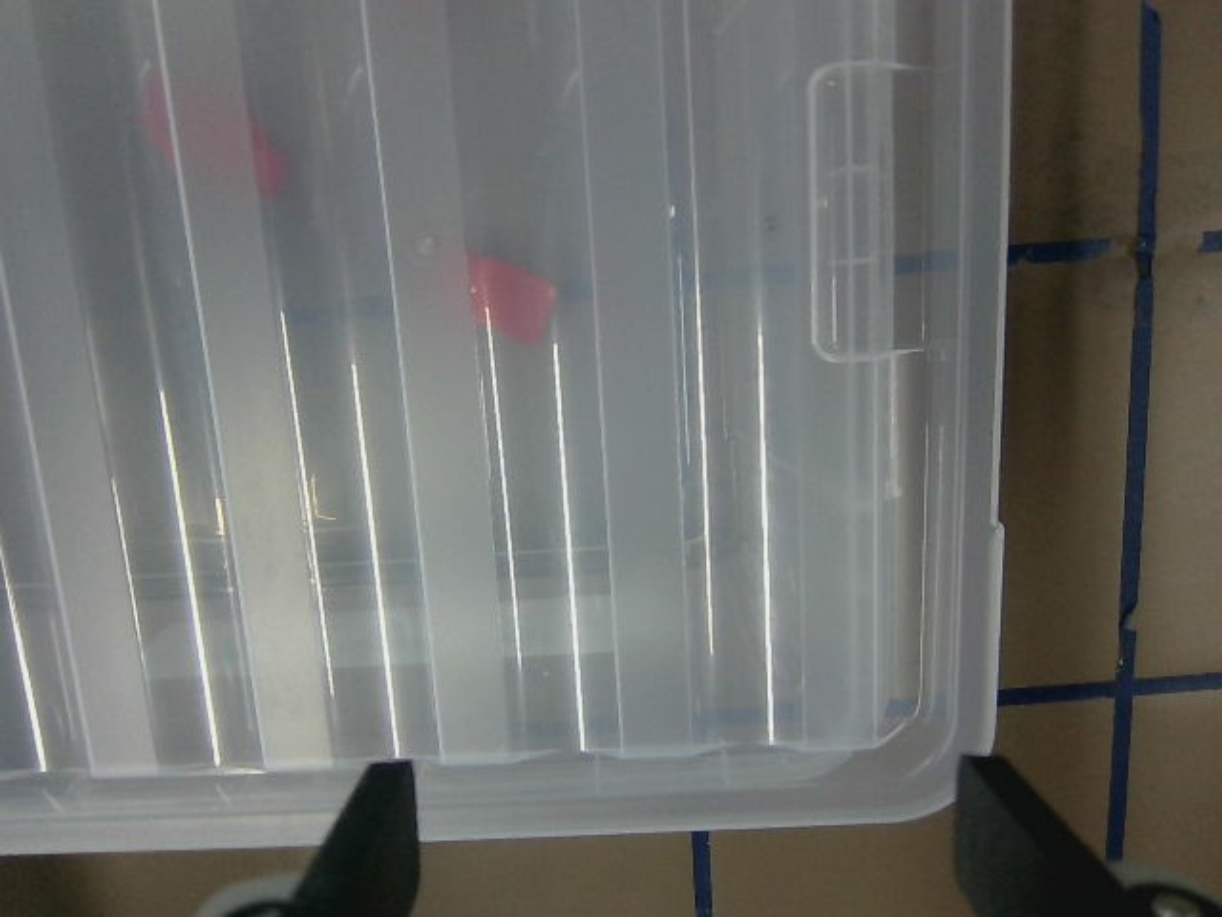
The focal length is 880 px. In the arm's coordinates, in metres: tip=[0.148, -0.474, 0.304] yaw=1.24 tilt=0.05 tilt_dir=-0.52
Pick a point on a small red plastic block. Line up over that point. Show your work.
Small red plastic block: at (510, 300)
Spot straight below the gripper: (645, 485)
Gap right in the image ≈ -0.056 m
Gap up in the image ≈ 0.094 m
Image right, in the arm's axes = (cos(yaw), sin(yaw)) = (cos(1.24), sin(1.24)) = (0.325, 0.946)
Image up, in the arm's axes = (-sin(yaw), cos(yaw)) = (-0.946, 0.325)
Move = gap right × image right + gap up × image up = -0.056 × (0.325, 0.946) + 0.094 × (-0.946, 0.325) = (-0.107, -0.022) m
Target = tip + move = (0.148, -0.474) + (-0.107, -0.022) = (0.041, -0.496) m
Distance to move = √((-0.107)² + (-0.022)²) = 0.109 m
Lined up before moving (within 0.02 m)? 0.109 ≥ 0.02, so no
